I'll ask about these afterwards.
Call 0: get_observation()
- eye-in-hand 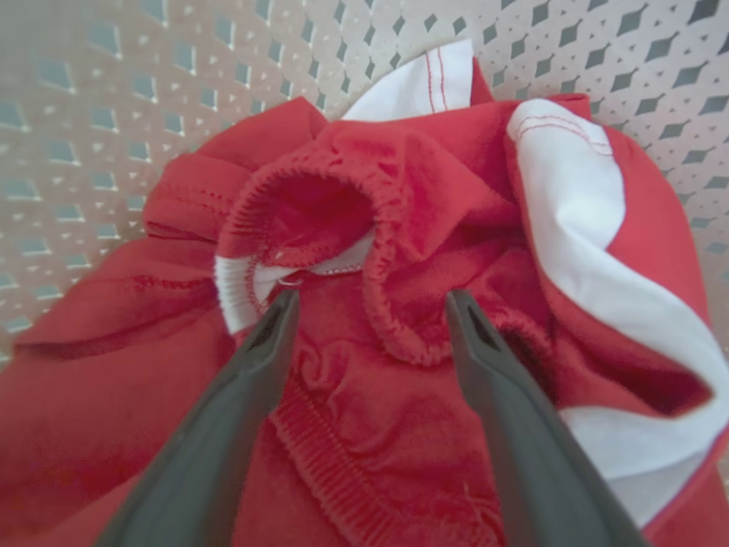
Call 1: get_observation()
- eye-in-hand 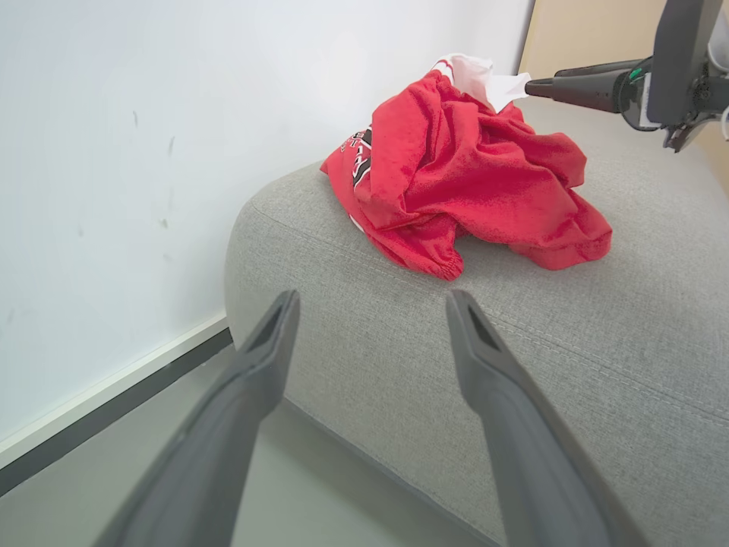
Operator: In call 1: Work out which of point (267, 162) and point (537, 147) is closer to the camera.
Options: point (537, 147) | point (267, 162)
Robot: point (537, 147)
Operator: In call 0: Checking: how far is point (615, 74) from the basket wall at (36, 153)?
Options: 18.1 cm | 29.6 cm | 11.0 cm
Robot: 18.1 cm
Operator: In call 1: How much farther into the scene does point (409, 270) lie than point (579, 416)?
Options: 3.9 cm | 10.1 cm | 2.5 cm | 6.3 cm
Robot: 6.3 cm
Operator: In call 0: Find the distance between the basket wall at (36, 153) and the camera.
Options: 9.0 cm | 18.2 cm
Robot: 9.0 cm
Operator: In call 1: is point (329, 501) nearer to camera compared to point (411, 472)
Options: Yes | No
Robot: No
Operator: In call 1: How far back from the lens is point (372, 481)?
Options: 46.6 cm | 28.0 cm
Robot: 46.6 cm
